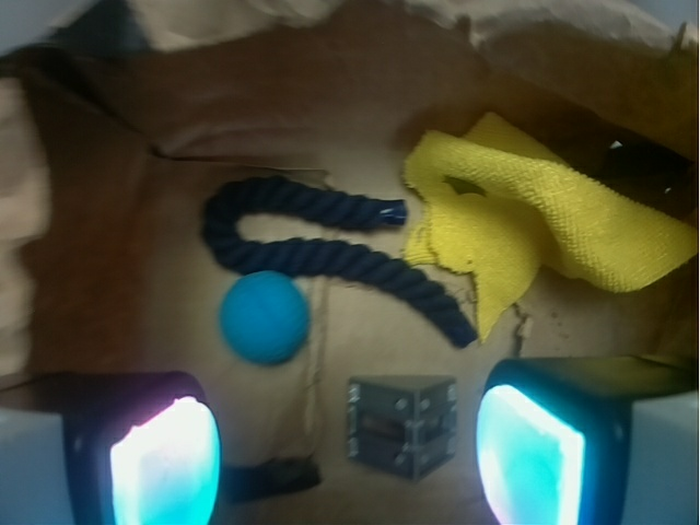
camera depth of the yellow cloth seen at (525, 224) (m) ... 0.204
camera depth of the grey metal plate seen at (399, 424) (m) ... 0.195
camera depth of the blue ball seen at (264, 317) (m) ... 0.190
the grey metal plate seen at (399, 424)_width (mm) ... 66
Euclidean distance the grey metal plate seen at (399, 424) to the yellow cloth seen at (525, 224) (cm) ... 13.4
